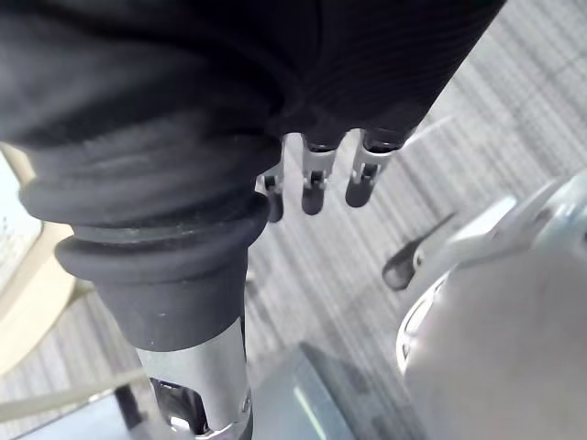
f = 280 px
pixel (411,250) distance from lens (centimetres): 57.9
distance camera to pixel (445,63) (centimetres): 6.5
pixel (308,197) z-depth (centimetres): 20.3
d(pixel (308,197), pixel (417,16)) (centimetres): 15.3
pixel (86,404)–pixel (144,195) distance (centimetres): 91.3
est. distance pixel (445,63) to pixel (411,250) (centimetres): 56.5
